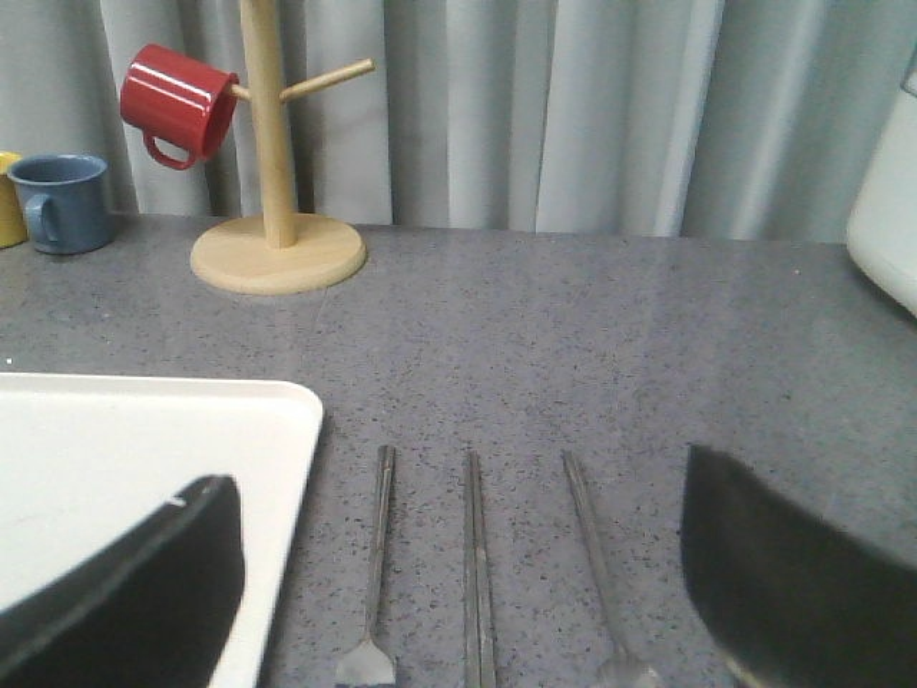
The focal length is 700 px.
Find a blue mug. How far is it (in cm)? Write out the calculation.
Position in the image: (59, 187)
Edges: (55, 155), (65, 253)
Size in the image = √((65 − 55)² + (253 − 155)²) = 99 px
Actual size ≈ 8.9 cm
Distance = focal length × actual size ÷ size in the image = 700 × 8.9 ÷ 99 = 62.9 cm
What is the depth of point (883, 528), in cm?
37.6
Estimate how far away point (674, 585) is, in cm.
33.8
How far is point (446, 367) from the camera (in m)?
0.488
